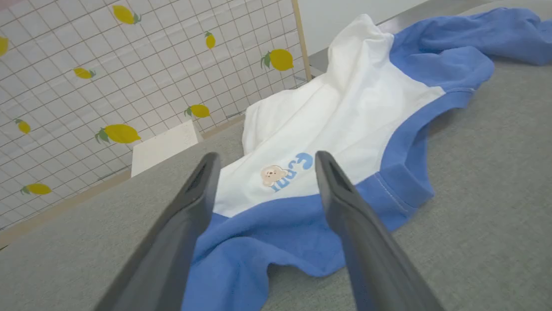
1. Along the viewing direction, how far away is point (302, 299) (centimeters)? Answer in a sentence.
From the lens, point (302, 299) is about 17.9 centimeters away.
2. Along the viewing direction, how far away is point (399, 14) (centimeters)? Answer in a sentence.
From the lens, point (399, 14) is about 116.9 centimeters away.
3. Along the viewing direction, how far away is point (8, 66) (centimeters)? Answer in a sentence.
From the lens, point (8, 66) is about 52.6 centimeters away.
